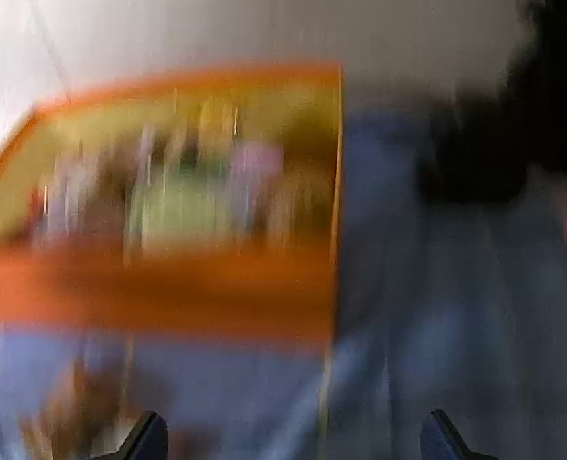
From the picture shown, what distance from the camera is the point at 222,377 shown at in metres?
0.28

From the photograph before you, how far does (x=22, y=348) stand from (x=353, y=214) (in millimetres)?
330

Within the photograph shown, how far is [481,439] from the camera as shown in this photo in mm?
230

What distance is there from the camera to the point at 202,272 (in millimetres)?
236

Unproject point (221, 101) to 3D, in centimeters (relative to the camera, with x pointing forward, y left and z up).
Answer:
(39.0, 6.0, 12.7)

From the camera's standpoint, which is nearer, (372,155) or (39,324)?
(39,324)

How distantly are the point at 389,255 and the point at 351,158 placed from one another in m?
0.13

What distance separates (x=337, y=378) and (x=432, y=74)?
1.016 feet

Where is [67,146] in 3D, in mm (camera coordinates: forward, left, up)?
(436, 251, 108)

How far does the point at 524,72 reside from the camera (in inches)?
10.91

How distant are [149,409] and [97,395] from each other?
0.142 ft

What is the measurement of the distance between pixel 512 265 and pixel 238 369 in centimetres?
24.7

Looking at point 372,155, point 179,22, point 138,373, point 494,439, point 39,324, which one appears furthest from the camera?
point 372,155

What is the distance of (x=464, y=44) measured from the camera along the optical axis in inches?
13.92

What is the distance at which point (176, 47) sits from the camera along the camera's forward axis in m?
0.38

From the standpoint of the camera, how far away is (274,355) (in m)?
0.29

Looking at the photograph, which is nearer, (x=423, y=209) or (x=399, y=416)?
(x=399, y=416)

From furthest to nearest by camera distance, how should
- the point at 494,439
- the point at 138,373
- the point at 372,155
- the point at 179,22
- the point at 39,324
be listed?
the point at 372,155
the point at 179,22
the point at 39,324
the point at 138,373
the point at 494,439

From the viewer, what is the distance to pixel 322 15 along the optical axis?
0.35 meters

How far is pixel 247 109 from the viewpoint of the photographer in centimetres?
39.5

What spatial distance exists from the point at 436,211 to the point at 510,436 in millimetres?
213

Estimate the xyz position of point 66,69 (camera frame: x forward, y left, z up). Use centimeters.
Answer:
(39.7, 24.0, 19.0)
